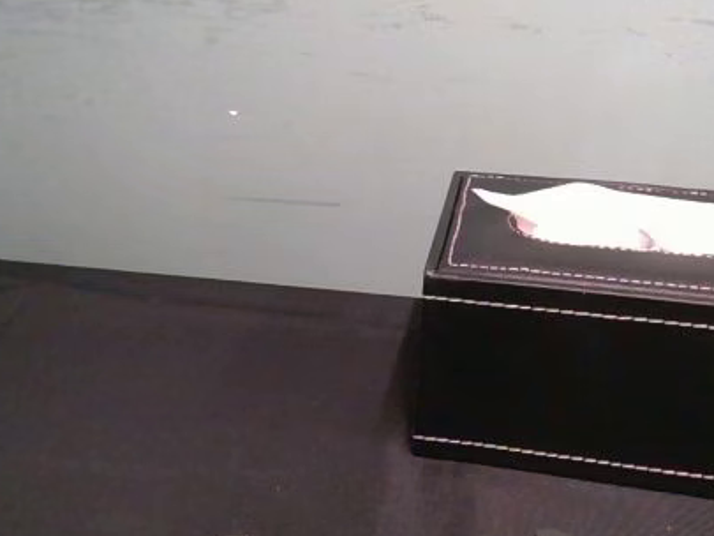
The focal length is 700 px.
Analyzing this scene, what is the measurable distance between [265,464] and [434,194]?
1.412 ft

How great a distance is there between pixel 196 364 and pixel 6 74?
20.14 inches

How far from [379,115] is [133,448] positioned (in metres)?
0.436

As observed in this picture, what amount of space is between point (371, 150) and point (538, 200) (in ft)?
1.215

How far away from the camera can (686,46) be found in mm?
594

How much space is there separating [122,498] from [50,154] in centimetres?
57.2

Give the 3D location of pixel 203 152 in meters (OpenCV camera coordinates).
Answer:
(-0.158, -0.118, 0.726)

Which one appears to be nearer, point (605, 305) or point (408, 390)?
point (605, 305)

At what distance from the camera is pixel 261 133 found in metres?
0.704

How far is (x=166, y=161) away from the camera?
740 mm

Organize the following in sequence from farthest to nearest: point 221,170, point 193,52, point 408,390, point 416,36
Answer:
1. point 221,170
2. point 193,52
3. point 416,36
4. point 408,390

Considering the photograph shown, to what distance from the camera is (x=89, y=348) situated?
39.9 centimetres

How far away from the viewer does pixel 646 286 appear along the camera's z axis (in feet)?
0.877

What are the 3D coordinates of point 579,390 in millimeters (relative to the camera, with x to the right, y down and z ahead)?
(92, 51, 285)

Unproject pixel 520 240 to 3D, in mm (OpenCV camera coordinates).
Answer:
(70, -11, 302)

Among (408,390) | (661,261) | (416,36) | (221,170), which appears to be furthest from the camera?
(221,170)

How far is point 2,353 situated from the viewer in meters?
0.393

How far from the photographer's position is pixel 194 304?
44.5cm

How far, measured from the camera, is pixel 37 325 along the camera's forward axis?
0.421m

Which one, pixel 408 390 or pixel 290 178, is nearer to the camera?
pixel 408 390

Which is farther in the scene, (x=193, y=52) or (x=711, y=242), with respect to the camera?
(x=193, y=52)

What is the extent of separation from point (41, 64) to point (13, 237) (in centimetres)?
21.8

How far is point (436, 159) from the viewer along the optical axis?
0.679 metres
